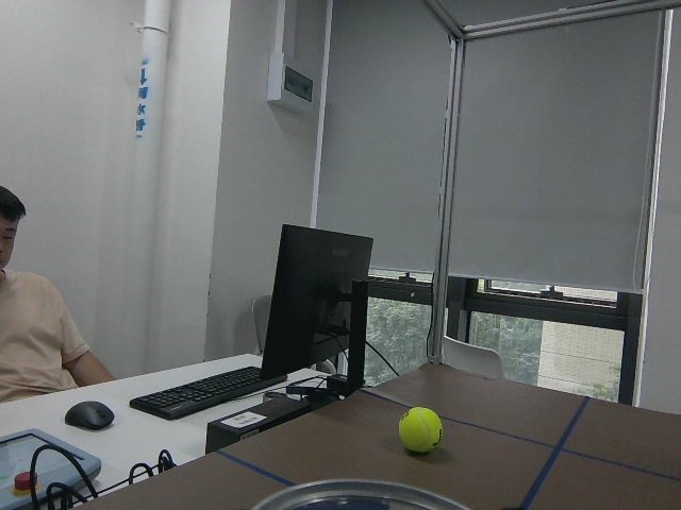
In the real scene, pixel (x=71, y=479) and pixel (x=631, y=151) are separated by 2.34m, point to point.
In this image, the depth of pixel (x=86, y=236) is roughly 2.24m.
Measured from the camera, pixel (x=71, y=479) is 0.73m away.
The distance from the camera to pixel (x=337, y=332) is 1.25m.
